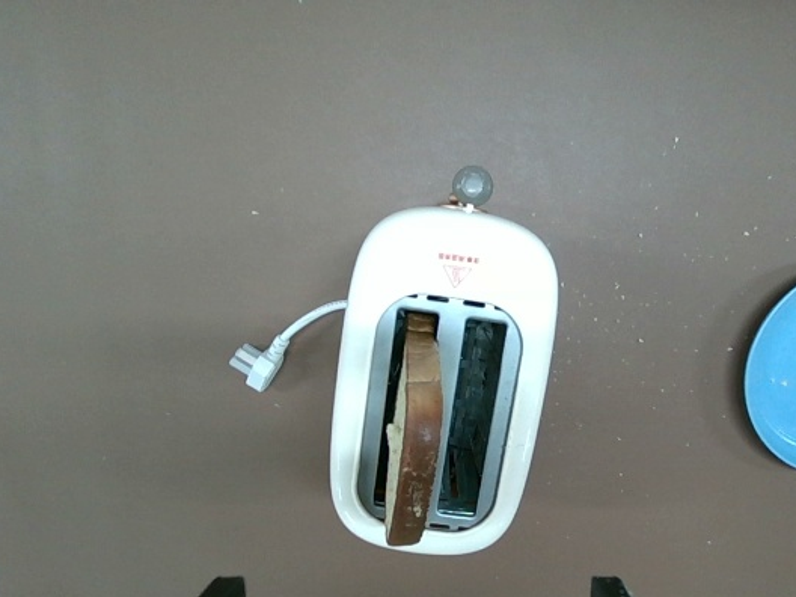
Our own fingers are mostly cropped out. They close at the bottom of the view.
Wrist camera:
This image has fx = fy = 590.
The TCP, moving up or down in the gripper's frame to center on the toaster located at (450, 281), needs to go 4 in up.
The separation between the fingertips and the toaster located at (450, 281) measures 8 in.
